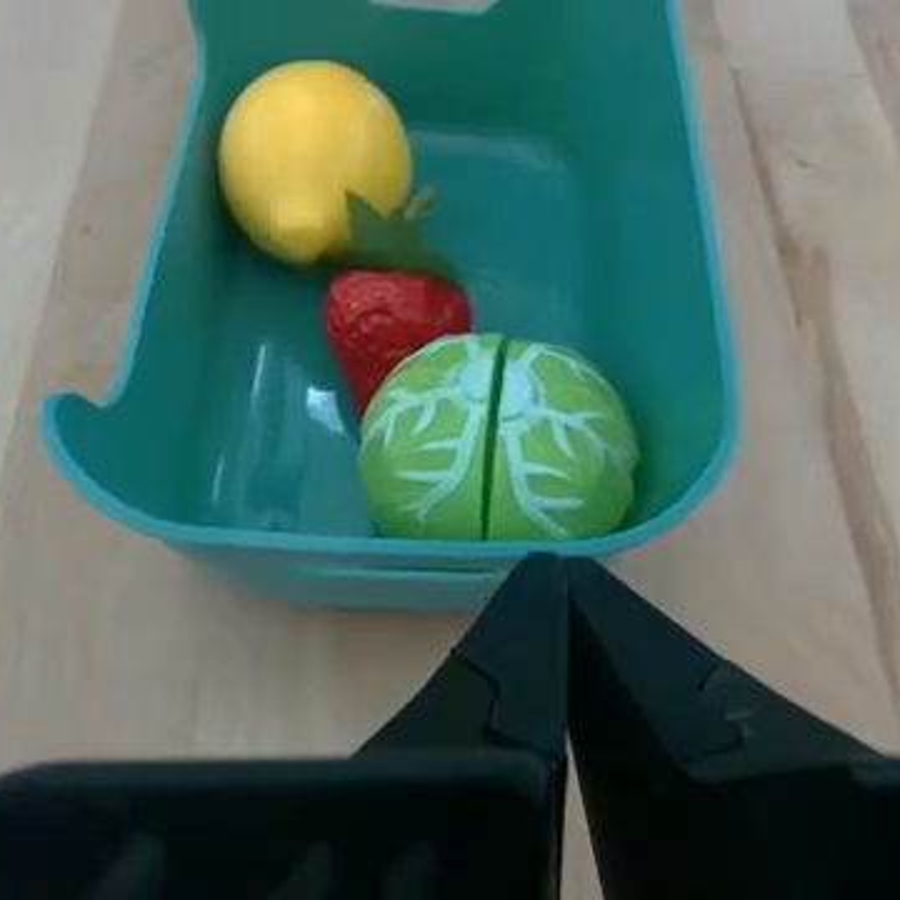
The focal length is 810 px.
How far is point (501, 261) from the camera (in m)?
0.203
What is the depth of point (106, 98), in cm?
22.0
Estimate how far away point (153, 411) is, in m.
0.148
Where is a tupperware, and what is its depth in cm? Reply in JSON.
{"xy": [541, 88], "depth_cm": 20.7}
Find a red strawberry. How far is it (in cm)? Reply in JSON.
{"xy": [396, 311], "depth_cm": 16.0}
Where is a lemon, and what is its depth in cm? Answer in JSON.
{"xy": [313, 128], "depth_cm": 16.4}
